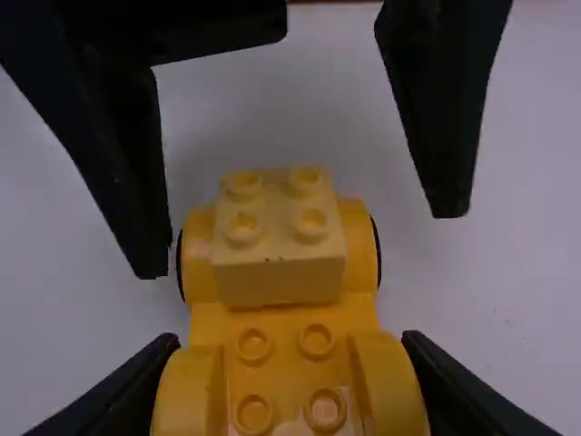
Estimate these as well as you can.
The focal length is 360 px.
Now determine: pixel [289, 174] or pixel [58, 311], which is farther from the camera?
pixel [58, 311]

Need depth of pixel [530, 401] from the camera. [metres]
0.099

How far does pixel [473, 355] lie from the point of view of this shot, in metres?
0.108

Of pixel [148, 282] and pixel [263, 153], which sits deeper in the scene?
pixel [263, 153]

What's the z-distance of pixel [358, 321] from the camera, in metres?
0.096

